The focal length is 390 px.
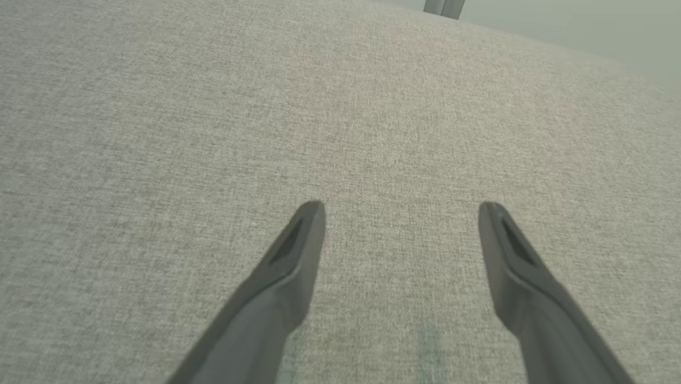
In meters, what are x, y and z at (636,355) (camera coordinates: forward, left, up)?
(0.135, -0.117, -0.065)

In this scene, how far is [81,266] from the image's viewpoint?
0.136 meters

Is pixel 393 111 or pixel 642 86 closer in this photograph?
pixel 393 111

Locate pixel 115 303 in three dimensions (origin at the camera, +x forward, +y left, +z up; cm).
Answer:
(13.0, 7.1, -3.5)

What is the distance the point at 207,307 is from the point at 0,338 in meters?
0.058

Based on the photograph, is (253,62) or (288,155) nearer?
(288,155)

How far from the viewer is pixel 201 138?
180 mm

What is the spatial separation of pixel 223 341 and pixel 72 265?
9.7 cm

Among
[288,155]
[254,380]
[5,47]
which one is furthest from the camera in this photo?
[5,47]

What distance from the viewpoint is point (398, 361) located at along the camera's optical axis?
0.126 m

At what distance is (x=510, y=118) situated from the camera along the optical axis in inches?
8.90

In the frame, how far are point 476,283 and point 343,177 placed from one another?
0.073m

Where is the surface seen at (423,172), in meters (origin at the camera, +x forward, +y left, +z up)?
(0.184, -0.041, 0.010)

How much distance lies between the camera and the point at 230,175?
16.8 cm

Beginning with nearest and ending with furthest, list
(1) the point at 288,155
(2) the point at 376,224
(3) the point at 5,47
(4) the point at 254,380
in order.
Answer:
(4) the point at 254,380, (2) the point at 376,224, (1) the point at 288,155, (3) the point at 5,47

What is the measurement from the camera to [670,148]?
23.5cm

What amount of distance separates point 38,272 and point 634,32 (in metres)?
0.891

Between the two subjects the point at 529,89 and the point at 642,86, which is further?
the point at 642,86

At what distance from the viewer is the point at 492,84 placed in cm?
25.4

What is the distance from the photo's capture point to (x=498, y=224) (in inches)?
3.57

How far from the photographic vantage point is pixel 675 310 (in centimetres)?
14.9

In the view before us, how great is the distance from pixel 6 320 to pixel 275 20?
224 millimetres

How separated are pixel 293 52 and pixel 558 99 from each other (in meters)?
0.186
